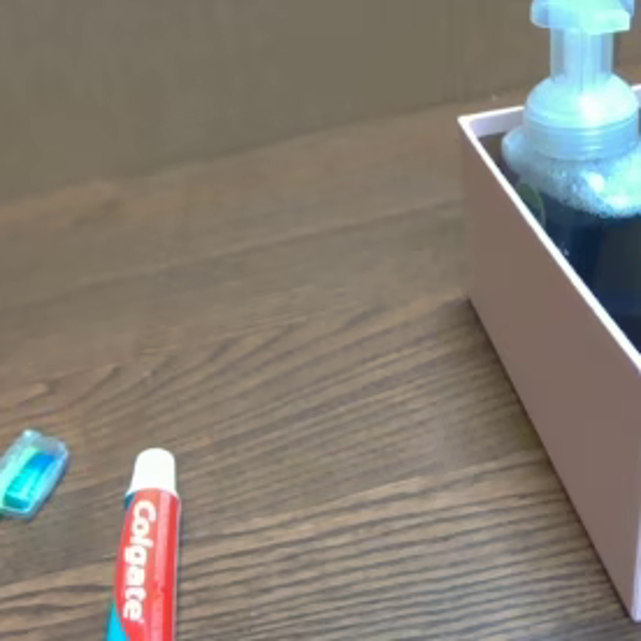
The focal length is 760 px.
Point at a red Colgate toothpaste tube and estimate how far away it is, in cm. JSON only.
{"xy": [140, 605], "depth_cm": 25.6}
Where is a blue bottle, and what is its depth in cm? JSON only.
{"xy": [591, 173], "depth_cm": 27.4}
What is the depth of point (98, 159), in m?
0.60
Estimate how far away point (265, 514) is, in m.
0.30
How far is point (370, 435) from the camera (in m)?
0.33
